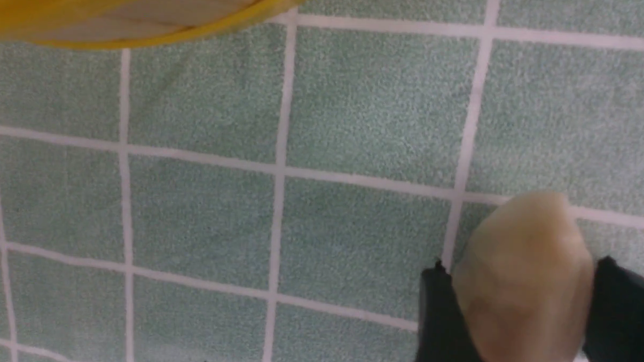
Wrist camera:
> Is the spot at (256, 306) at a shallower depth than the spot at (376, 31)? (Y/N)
N.
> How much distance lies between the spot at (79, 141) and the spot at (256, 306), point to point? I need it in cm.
7.4
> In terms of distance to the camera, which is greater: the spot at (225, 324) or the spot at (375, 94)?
spot at (225, 324)
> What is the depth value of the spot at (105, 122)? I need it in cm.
14.6
